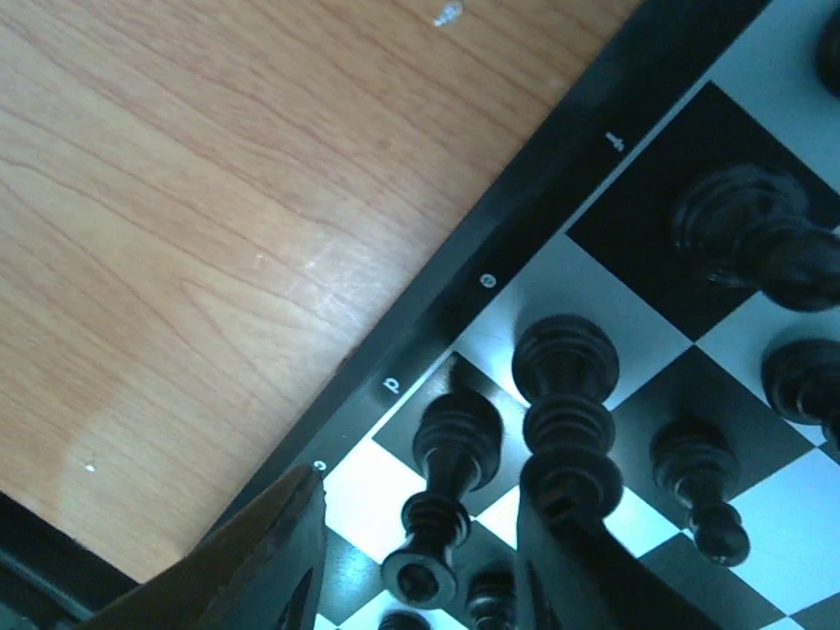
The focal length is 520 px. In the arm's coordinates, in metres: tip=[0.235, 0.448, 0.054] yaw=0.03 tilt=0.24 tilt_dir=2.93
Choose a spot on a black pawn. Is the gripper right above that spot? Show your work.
Black pawn: pixel (696, 466)
Spot straight below the gripper: (426, 496)
Gap right in the image ~ 0.048 m
Gap up in the image ~ 0.006 m
Image right, in the arm's axes = (cos(yaw), sin(yaw)) = (cos(0.03), sin(0.03)) = (1.000, 0.030)
Image up, in the arm's axes = (-sin(yaw), cos(yaw)) = (-0.030, 1.000)
Move = gap right * image right + gap up * image up = 0.048 * (1.000, 0.030) + 0.006 * (-0.030, 1.000) = (0.048, 0.007) m
Goal = tip + move = (0.235, 0.448) + (0.048, 0.007) = (0.283, 0.455) m
Distance to move = sqrt(0.048**2 + 0.007**2) = 0.049 m
Lined up (within 0.02 m)? 0.049 >= 0.02, so no
